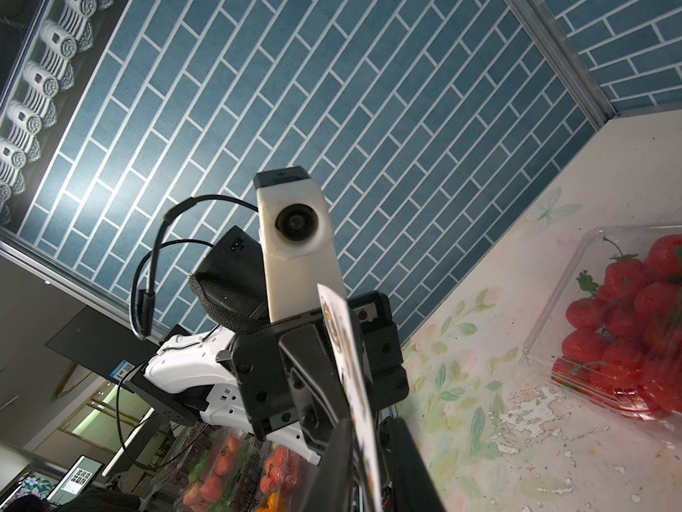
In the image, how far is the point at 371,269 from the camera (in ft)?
2.322

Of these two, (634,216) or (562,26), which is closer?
(634,216)

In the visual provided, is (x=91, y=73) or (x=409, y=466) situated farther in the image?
(x=91, y=73)

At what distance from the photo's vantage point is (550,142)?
0.621 metres

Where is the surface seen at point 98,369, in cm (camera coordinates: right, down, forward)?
(-60.5, 26.7, 76.4)

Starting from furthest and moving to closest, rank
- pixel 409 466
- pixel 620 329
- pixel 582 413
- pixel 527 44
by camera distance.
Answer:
pixel 527 44, pixel 582 413, pixel 620 329, pixel 409 466

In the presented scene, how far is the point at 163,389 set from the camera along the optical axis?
1.371ft

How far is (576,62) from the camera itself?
1.819 feet

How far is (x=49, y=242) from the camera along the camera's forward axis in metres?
0.697

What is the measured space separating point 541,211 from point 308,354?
63.2 cm

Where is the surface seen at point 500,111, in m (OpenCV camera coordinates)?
(0.347, -0.292, 0.606)

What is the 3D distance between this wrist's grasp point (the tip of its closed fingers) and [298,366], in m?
0.059

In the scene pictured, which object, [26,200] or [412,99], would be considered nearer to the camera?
[412,99]

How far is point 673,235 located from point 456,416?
358mm

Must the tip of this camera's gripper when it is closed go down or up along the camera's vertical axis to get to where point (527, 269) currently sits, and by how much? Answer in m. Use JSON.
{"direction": "up", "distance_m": 0.030}

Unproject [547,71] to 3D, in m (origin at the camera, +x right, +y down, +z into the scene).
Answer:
(0.436, -0.362, 0.583)

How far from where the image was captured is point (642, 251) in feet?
0.951

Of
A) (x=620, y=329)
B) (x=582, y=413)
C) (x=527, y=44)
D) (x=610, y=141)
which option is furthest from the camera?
(x=527, y=44)

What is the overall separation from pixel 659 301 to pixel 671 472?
14.5 cm

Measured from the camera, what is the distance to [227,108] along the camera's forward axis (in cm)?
61.8

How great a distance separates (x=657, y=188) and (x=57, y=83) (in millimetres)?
1050

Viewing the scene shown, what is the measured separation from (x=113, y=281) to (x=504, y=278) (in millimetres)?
879

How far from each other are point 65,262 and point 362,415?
89.5cm

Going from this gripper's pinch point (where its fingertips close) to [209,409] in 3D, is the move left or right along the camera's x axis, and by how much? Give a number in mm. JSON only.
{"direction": "left", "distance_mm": 198}

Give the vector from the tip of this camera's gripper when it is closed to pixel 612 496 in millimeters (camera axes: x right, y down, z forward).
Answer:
(257, 165, 159)

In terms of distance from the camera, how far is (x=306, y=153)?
0.639 m

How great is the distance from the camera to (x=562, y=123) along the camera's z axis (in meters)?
0.610
